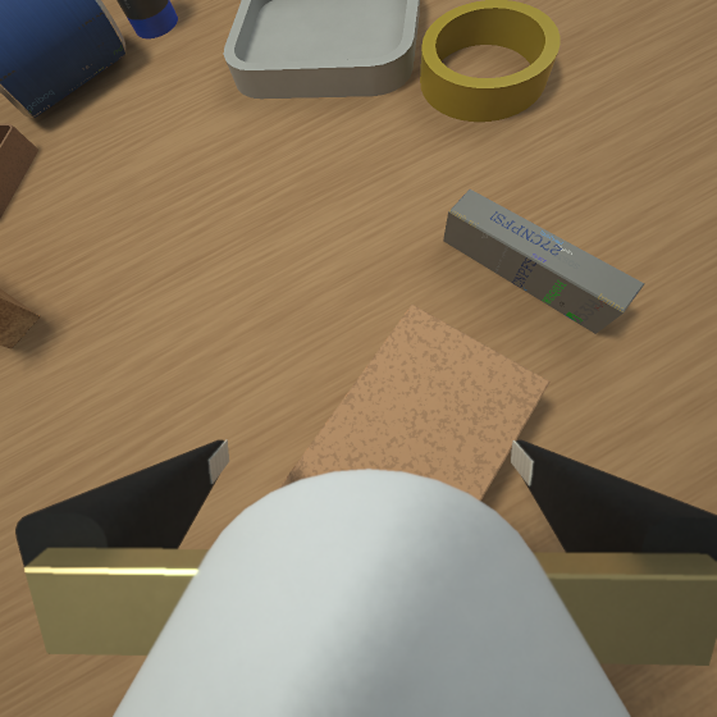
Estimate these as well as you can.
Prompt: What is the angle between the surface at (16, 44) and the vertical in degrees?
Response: 24

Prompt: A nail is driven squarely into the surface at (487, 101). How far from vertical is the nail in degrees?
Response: 90

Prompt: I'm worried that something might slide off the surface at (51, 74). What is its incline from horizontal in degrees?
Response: 76

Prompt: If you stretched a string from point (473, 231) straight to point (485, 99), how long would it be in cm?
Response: 11.7

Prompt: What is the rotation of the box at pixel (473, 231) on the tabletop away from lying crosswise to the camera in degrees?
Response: 41

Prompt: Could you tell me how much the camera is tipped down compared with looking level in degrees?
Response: 70

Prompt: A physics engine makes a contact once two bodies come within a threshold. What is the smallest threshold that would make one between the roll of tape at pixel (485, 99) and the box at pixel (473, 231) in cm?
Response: 9.0

